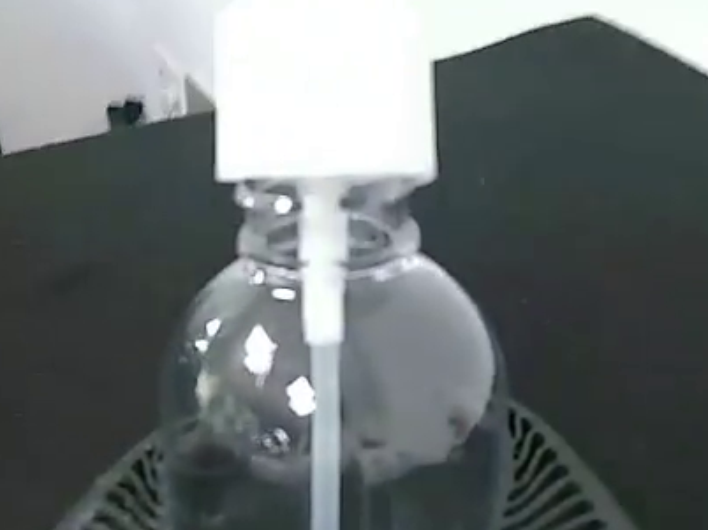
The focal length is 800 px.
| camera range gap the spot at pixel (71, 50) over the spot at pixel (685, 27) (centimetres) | 114.1 |
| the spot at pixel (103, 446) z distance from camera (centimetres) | 19.6 |
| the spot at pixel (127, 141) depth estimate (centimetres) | 31.5 |
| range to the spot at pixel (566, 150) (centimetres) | 30.1 |
